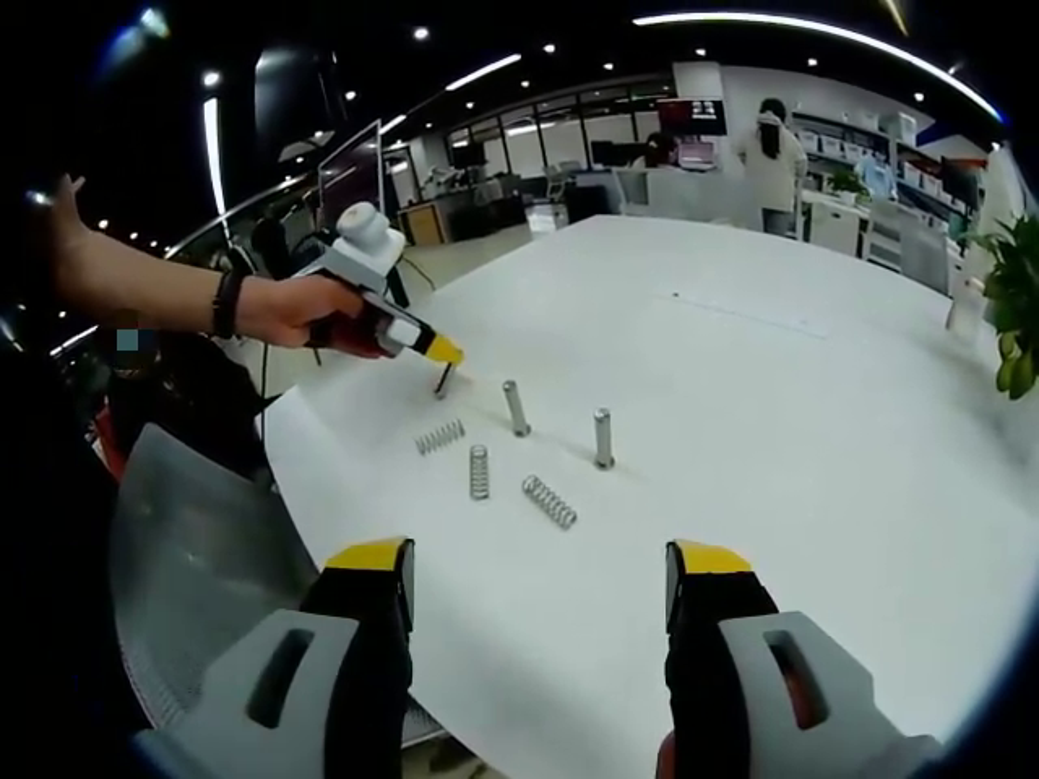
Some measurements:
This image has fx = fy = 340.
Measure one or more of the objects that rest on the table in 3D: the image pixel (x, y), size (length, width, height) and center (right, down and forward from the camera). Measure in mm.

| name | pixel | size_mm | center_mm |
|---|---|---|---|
| metal bolt | [604, 460] | [12, 9, 57] | [66, 42, 258] |

